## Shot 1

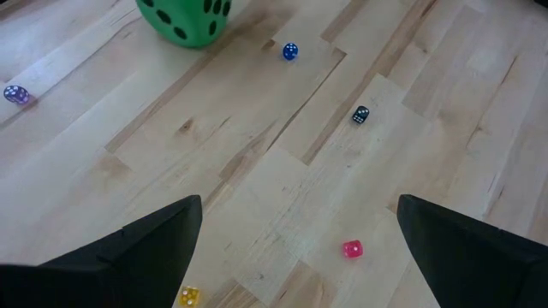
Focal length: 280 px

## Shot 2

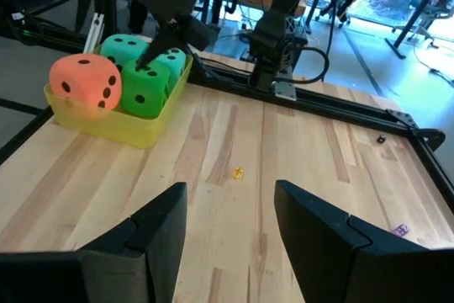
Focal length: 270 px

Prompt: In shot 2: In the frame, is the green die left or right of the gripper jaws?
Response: left

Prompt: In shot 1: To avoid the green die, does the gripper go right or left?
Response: right

